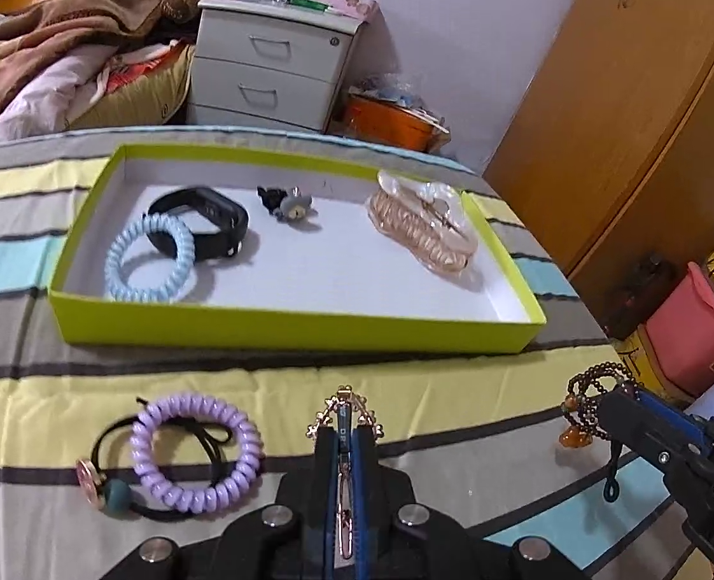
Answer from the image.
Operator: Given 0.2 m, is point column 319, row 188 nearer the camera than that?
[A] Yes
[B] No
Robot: [B] No
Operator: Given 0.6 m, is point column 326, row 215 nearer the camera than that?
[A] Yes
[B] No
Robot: [A] Yes
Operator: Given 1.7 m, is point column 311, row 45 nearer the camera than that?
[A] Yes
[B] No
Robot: [A] Yes
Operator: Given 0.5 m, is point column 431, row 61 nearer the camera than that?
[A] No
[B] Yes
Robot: [A] No
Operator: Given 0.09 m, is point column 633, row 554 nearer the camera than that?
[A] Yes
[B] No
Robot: [B] No
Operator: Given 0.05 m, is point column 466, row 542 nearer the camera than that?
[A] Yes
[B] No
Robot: [B] No
